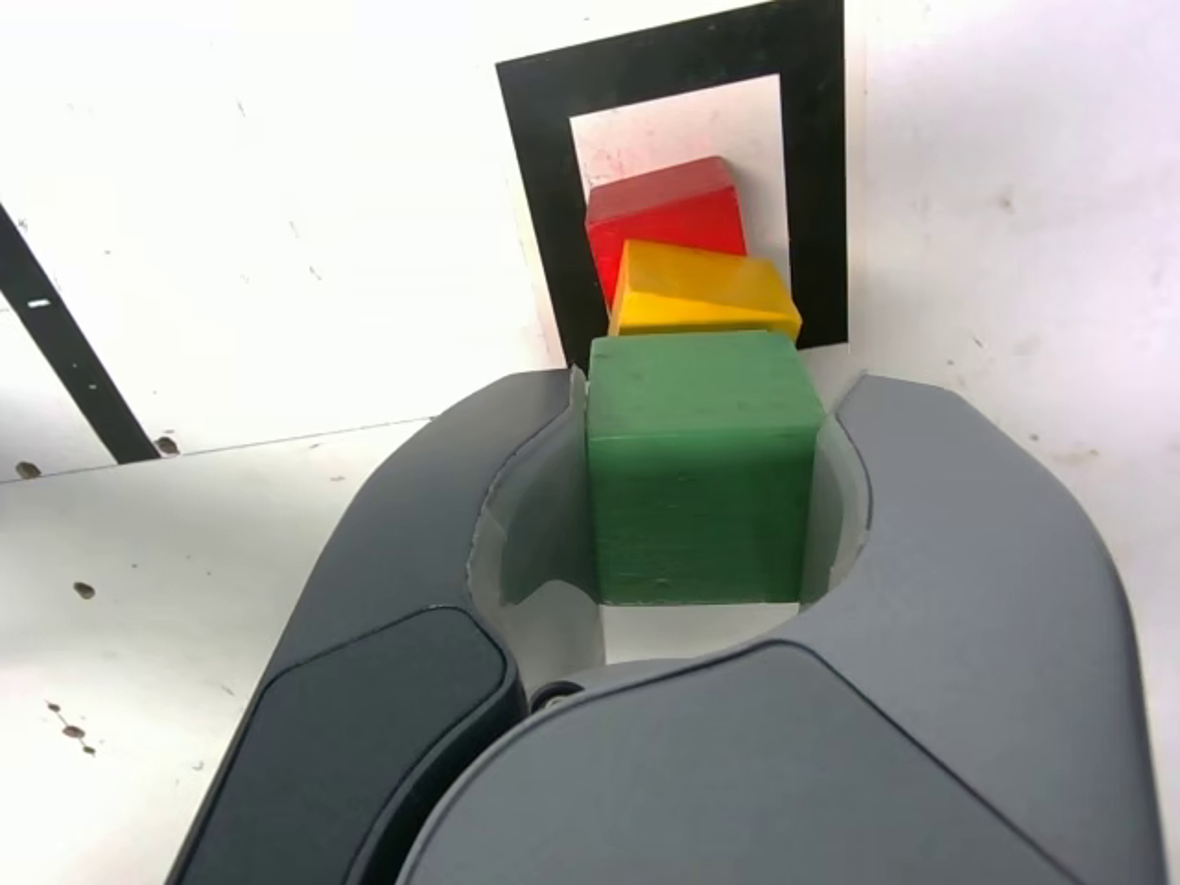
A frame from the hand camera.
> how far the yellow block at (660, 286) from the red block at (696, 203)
1.4 inches
